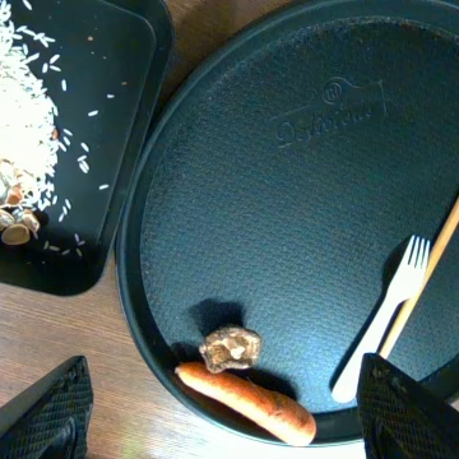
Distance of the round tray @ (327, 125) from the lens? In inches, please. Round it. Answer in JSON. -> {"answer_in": 11}
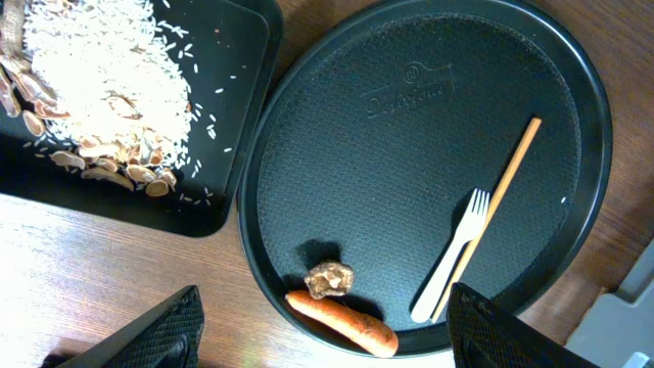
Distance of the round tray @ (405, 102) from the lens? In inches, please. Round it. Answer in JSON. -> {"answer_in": 11}
